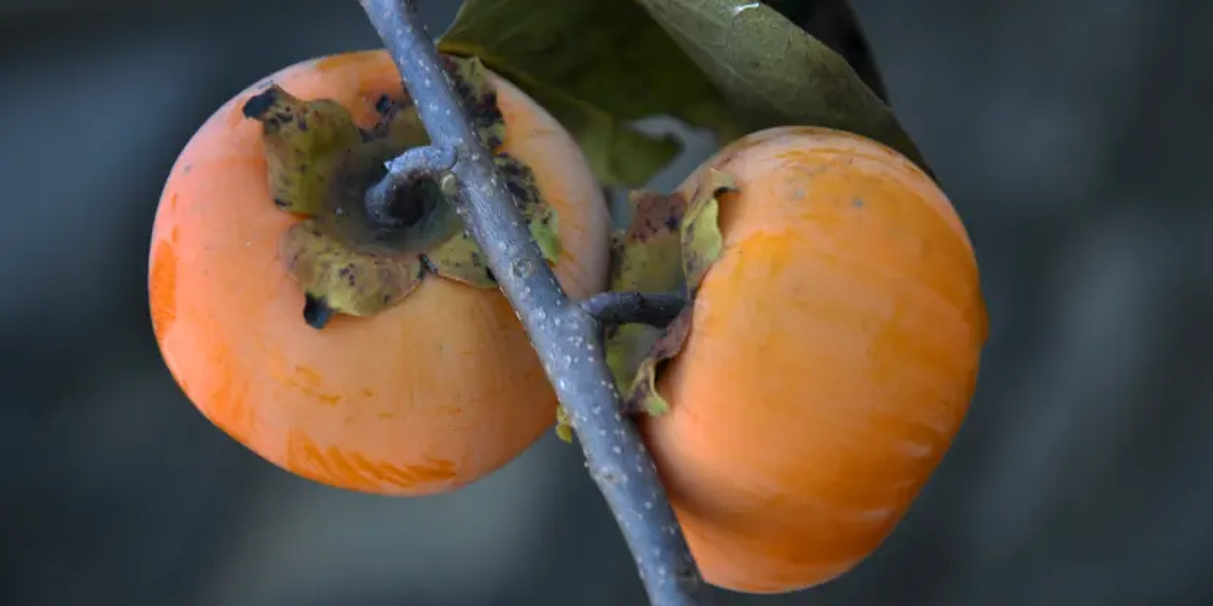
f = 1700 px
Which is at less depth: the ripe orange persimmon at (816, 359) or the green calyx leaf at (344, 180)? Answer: ripe orange persimmon
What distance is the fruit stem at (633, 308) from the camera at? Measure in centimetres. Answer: 25.0
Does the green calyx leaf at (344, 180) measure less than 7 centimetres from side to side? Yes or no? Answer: yes
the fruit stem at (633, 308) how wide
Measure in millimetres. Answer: 5
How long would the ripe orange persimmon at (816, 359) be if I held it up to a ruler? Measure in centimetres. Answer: 6.7
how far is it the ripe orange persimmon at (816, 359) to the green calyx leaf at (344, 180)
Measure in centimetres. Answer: 8.7
